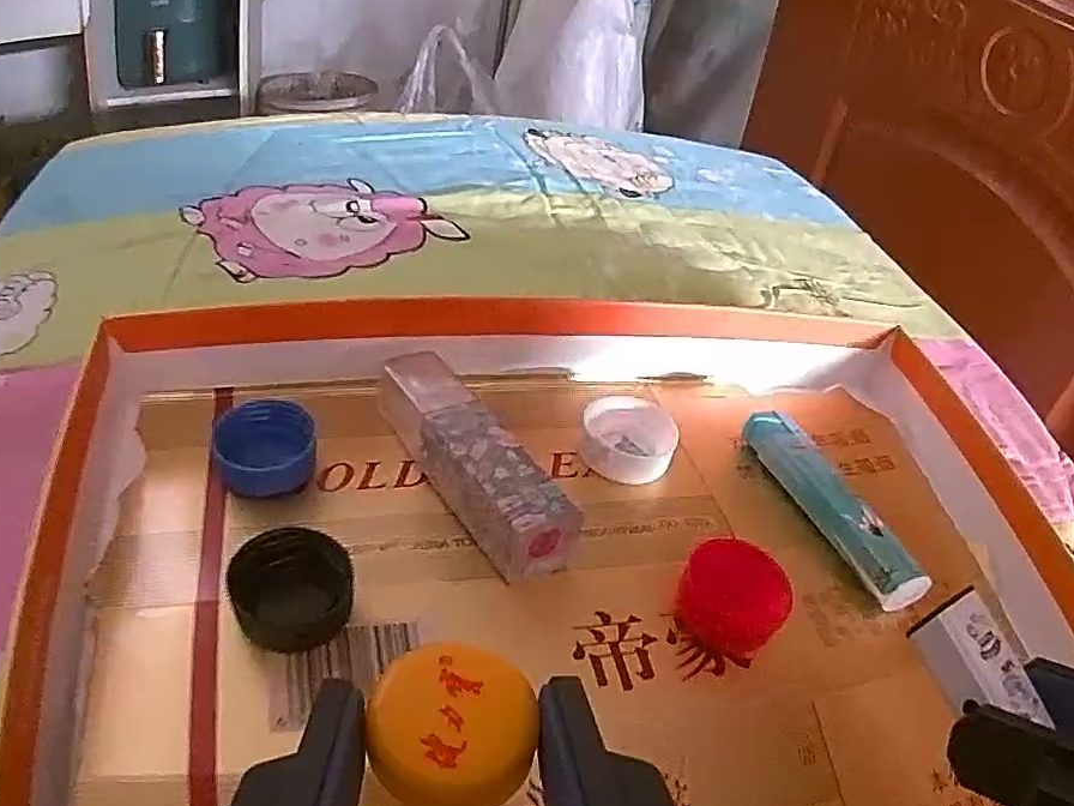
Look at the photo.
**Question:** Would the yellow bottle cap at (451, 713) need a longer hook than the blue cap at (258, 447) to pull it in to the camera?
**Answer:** no

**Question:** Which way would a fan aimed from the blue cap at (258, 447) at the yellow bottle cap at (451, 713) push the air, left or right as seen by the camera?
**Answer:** right

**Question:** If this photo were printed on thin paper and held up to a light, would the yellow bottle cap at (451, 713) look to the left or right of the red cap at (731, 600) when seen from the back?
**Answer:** right

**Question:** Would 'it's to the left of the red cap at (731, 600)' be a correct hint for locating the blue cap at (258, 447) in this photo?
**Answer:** yes

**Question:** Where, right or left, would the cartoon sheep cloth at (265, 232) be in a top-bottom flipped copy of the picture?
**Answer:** left

